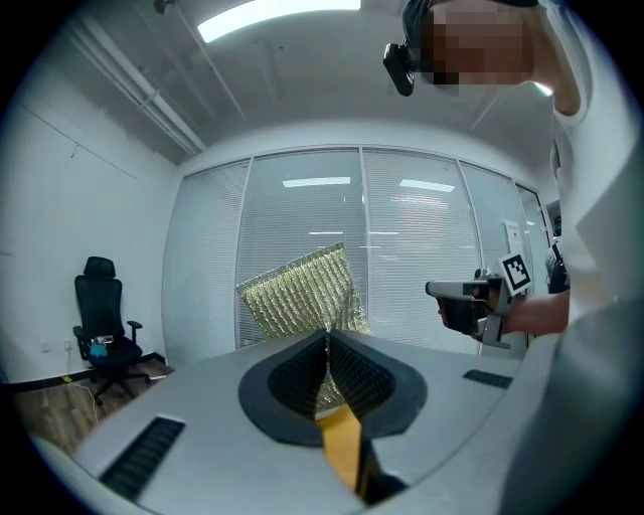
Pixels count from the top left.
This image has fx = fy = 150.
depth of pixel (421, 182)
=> 1.22 m
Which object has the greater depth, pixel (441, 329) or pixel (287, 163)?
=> Pixel (287, 163)
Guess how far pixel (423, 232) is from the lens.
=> 1.15 m
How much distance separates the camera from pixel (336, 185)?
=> 1.27 m
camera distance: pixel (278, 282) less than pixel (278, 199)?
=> Yes
